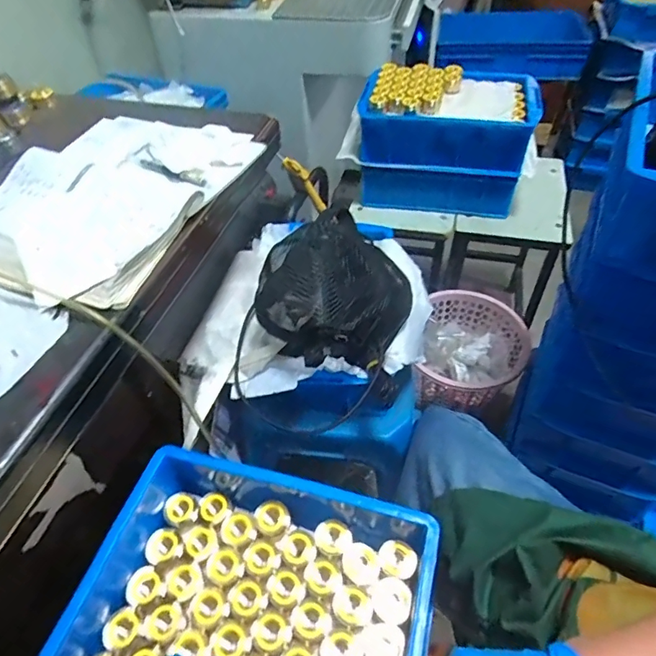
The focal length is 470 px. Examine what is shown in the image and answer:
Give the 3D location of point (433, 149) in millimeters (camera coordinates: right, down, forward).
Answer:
(222, -375, 981)

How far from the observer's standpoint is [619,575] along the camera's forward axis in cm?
43.6

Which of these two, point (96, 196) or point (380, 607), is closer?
point (380, 607)

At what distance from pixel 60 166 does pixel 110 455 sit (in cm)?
37.7

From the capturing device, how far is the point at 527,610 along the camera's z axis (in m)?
0.457

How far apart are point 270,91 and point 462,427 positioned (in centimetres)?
101.9

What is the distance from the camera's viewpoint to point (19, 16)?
1368 millimetres

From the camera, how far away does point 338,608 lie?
492 mm

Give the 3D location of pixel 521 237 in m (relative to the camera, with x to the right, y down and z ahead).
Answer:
(0.415, -0.194, 0.996)

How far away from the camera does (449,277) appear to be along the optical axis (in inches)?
53.53

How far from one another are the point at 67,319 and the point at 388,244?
0.531 meters

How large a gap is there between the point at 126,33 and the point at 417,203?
926mm

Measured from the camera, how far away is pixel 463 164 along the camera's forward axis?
101.8cm

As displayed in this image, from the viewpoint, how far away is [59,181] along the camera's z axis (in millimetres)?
575

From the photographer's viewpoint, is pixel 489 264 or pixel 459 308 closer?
pixel 459 308

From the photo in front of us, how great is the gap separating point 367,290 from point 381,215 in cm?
45.8

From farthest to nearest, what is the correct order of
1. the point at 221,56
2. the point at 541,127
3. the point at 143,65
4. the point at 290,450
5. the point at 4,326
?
the point at 541,127
the point at 143,65
the point at 221,56
the point at 290,450
the point at 4,326

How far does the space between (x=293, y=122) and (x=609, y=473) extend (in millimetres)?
1149

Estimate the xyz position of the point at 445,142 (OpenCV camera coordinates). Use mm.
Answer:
(243, -383, 960)

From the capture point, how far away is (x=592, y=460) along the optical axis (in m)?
0.756

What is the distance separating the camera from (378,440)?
0.715 m

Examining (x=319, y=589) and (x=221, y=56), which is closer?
(x=319, y=589)

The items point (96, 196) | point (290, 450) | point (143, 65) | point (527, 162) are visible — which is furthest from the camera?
point (143, 65)
